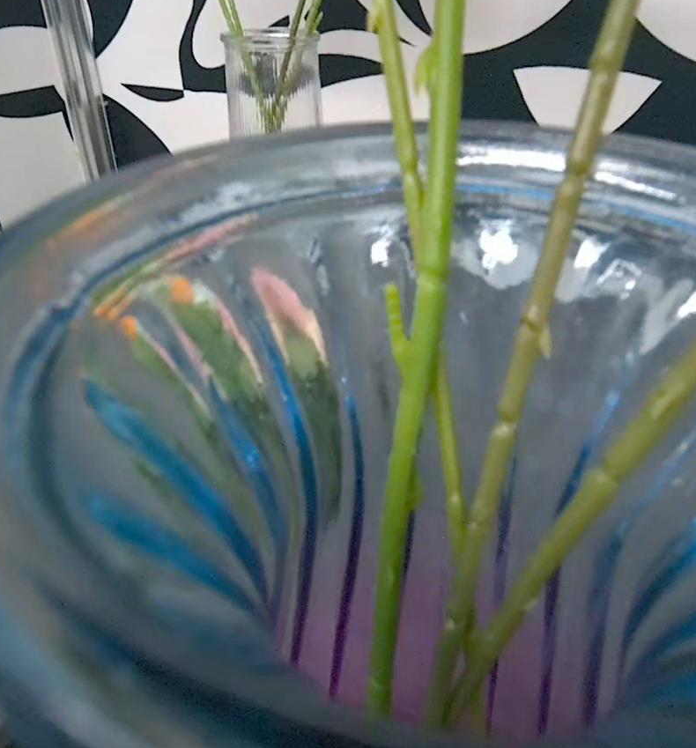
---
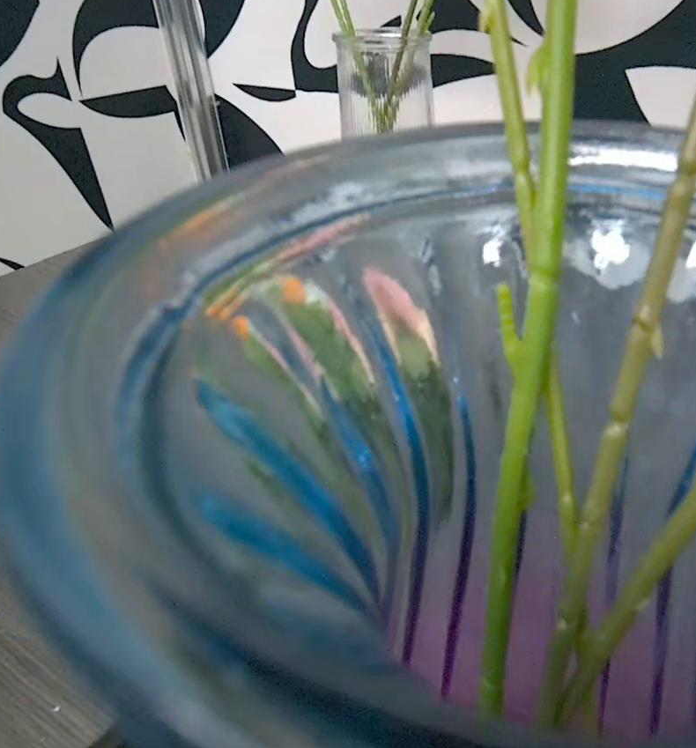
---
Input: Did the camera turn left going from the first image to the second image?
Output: yes
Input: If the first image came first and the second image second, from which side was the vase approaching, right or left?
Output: left
